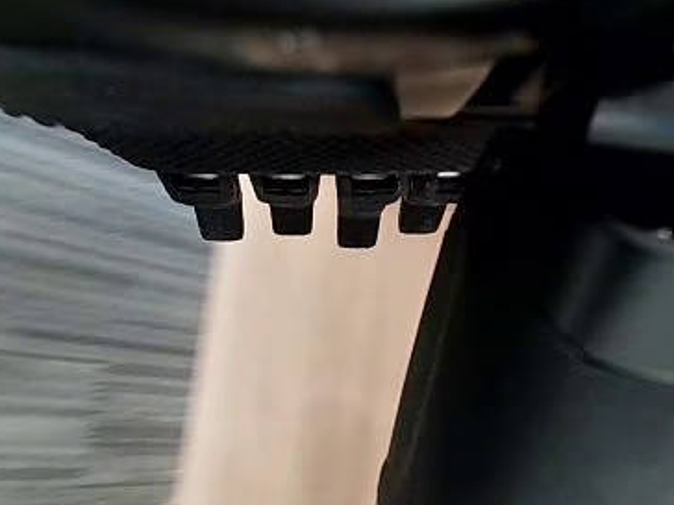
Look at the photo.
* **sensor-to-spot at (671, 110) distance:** 47 millimetres
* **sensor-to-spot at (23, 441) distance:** 540 millimetres
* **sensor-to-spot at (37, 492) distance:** 541 millimetres
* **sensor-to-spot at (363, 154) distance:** 72 millimetres
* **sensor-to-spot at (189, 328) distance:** 663 millimetres
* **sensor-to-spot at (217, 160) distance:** 82 millimetres
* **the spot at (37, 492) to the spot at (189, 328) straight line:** 239 millimetres
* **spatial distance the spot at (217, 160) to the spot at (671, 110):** 56 millimetres
